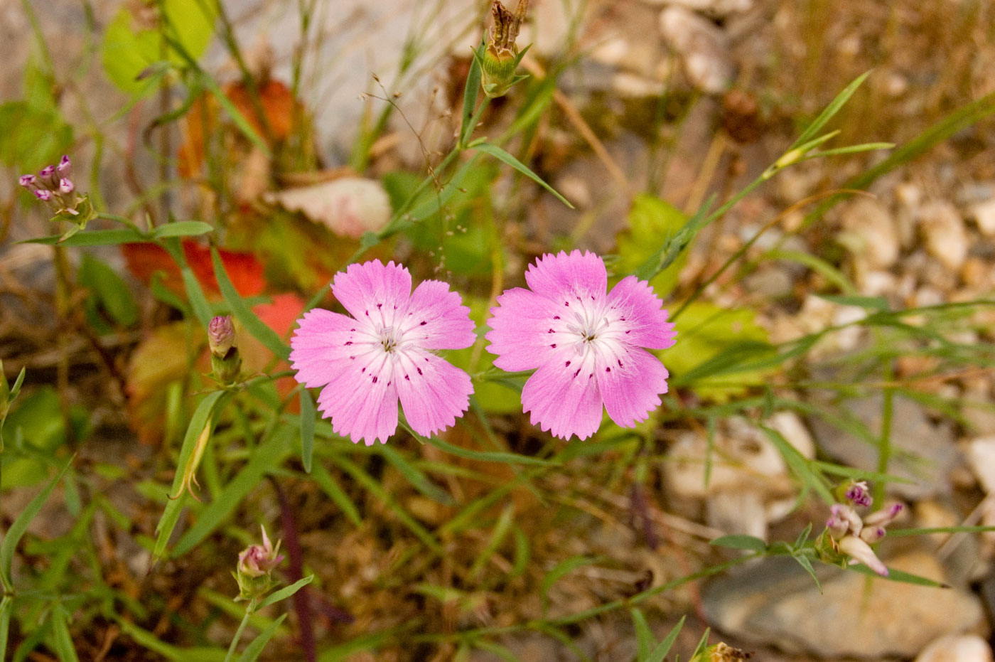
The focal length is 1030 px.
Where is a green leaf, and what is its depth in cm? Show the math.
Location: (180, 465)
Edge pixels: (154, 557), (208, 393)
Span in the image = √((208 - 154)² + (557 - 393)²) = 173 px
Real span ≈ 2.3 cm
Distance from the camera = focal length × real span / span in the image = 1030 × 2.3 / 173 = 13.7 cm
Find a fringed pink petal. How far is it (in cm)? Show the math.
Location: (362, 400)
Edge pixels: (356, 442), (368, 353)
Span in the image = √((368 - 356)² + (442 - 353)²) = 90 px
Real span ≈ 1.2 cm
Distance from the camera = focal length × real span / span in the image = 1030 × 1.2 / 90 = 13.7 cm
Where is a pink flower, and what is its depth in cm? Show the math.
Location: (582, 345)
Edge pixels: (526, 273), (646, 416)
Span in the image = √((646 - 526)² + (416 - 273)²) = 187 px
Real span ≈ 2.6 cm
Distance from the camera = focal length × real span / span in the image = 1030 × 2.6 / 187 = 14.3 cm
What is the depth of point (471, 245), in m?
0.212
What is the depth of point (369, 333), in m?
0.144
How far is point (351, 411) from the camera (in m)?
0.139
